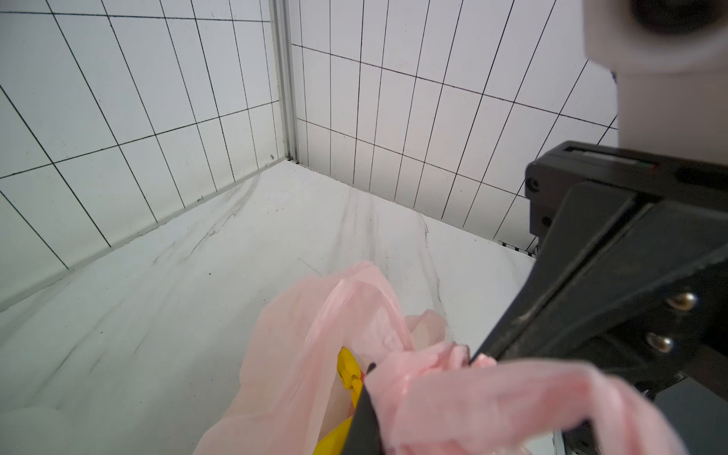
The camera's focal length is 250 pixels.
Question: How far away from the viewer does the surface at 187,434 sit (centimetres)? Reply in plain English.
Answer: The range from the camera to the surface at 187,434 is 26.4 cm.

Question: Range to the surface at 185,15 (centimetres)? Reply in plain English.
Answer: In camera coordinates, the surface at 185,15 has a depth of 43.3 cm.

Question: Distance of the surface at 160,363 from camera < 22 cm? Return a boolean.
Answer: false

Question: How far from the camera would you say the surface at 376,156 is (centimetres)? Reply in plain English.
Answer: Along the camera's viewing axis, the surface at 376,156 is 67.5 cm out.

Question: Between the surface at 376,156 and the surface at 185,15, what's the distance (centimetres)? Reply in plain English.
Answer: The real-world distance between the surface at 376,156 and the surface at 185,15 is approximately 43.7 cm.

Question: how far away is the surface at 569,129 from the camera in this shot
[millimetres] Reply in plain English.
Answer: From the viewpoint of this photo, the surface at 569,129 is 479 mm away.

